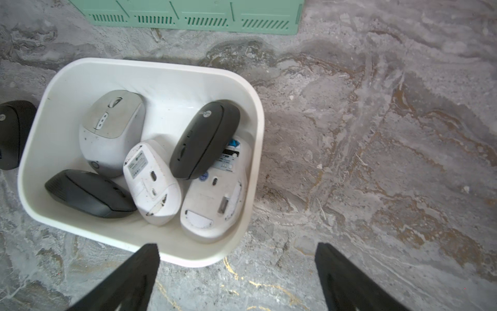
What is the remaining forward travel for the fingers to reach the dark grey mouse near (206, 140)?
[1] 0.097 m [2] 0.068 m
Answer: 1
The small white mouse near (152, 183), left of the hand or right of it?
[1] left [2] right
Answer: 1
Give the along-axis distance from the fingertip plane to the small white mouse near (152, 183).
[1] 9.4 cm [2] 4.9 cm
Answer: 1
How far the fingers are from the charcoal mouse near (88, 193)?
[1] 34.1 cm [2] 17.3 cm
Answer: 2
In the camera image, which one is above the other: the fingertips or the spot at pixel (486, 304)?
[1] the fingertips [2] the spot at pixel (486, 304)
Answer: 1
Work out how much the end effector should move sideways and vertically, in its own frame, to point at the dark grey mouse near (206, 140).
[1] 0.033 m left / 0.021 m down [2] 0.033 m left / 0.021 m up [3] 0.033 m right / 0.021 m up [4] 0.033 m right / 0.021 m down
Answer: 2
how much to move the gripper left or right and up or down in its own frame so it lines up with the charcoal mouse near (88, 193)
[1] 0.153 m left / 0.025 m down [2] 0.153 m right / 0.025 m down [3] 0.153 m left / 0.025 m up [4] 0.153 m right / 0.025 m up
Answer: 1
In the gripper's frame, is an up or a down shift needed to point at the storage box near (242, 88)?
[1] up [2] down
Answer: 1
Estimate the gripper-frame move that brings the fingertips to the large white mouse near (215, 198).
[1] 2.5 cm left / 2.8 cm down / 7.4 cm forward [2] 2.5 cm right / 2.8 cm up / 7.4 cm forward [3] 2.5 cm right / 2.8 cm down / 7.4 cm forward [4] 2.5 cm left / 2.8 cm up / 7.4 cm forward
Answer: 1
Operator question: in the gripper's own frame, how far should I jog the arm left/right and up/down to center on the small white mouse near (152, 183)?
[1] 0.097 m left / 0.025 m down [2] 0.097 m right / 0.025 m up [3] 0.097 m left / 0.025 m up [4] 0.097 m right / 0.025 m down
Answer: 1
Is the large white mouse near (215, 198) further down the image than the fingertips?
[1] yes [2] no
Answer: 2
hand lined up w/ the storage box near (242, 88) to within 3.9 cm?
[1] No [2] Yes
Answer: 1
